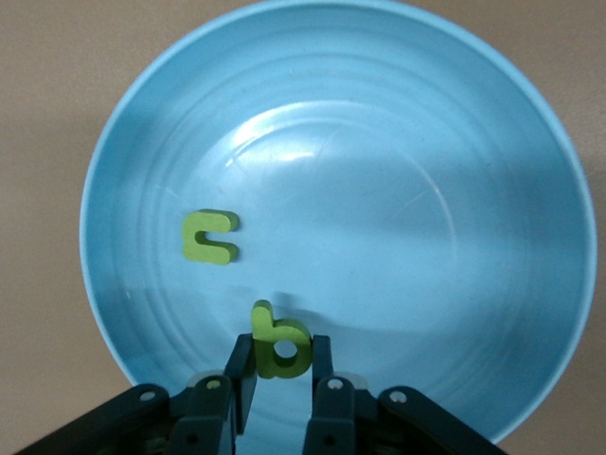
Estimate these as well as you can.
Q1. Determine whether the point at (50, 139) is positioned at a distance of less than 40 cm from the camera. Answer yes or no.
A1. Yes.

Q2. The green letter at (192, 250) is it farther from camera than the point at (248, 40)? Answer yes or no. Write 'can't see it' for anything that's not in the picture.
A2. Yes.

